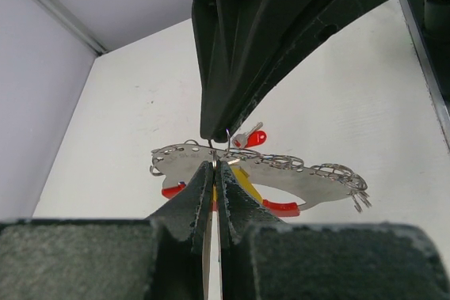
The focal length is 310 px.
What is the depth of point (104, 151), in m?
0.607
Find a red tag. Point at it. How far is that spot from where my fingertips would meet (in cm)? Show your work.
Where the fingertips would meet: pixel (216, 168), depth ≈ 14.9 cm
Red tag: pixel (257, 137), depth ≈ 44.2 cm
Forward = object depth - fingertip depth = 44.2 - 14.9 = 29.3 cm
Right of the fingertips ≈ 5.8 cm
Down from the fingertips ≈ -0.8 cm
Total distance = sqrt(forward^2 + right^2 + down^2) = sqrt(29.3^2 + 5.8^2 + (-0.8)^2) = 29.9 cm
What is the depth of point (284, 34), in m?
0.136
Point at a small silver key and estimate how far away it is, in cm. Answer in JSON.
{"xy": [240, 141], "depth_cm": 44.9}
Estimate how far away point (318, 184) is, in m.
0.219
